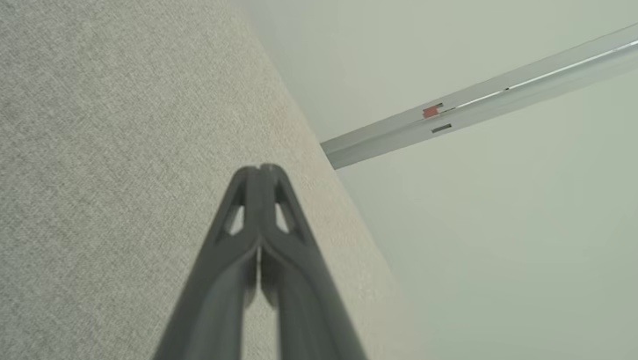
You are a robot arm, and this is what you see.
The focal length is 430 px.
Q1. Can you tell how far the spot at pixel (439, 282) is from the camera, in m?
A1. The depth of the spot at pixel (439, 282) is 1.035 m.

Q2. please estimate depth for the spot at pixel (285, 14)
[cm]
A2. The spot at pixel (285, 14) sits 72.0 cm from the camera.

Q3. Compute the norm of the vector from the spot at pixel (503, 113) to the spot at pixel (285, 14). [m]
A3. Measured point to point, the spot at pixel (503, 113) and the spot at pixel (285, 14) are 0.415 m apart.

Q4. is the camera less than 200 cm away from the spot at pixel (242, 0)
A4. yes

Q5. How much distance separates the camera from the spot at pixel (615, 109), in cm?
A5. The spot at pixel (615, 109) sits 77.1 cm from the camera.

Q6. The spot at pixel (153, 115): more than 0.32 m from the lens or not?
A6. no

